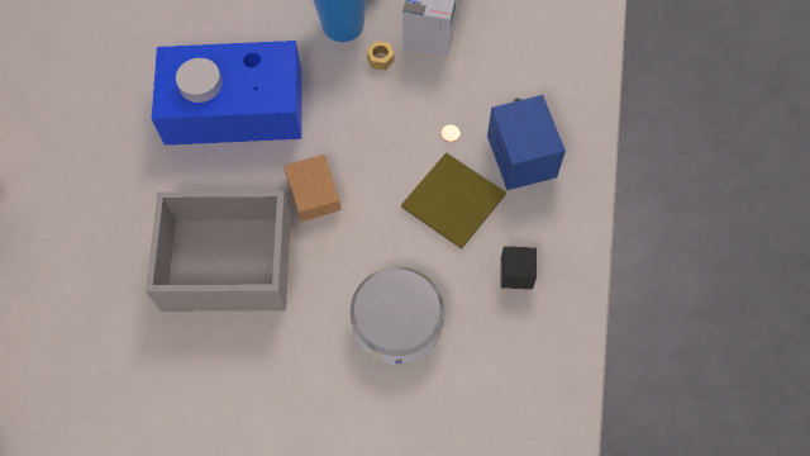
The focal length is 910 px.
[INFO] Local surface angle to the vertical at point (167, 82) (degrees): 90
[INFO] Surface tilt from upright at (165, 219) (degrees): 2
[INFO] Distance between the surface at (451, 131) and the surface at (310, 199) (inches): 6.5
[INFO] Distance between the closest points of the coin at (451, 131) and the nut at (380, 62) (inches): 3.7
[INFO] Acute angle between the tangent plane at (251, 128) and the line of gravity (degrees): 0
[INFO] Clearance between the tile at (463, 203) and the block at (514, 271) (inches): 1.4
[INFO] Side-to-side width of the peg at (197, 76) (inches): 1.7
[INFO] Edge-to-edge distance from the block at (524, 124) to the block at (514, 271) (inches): 2.9
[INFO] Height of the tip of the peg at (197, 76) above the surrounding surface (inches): 0.6
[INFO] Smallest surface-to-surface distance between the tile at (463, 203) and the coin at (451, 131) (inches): 0.6
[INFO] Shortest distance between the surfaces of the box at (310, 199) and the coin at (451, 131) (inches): 4.8
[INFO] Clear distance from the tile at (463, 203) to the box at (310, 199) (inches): 2.3
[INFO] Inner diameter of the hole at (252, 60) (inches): 0.7
